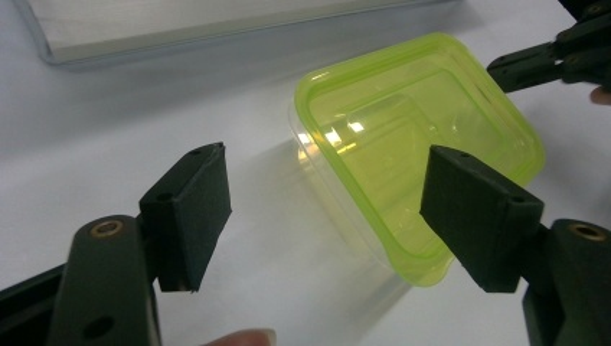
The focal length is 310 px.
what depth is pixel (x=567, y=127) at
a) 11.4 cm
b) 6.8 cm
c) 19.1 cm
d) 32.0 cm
d) 32.0 cm
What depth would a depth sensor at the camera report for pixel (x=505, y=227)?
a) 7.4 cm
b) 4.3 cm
a) 7.4 cm
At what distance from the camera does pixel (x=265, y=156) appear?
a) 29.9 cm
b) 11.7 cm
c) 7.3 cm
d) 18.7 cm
d) 18.7 cm
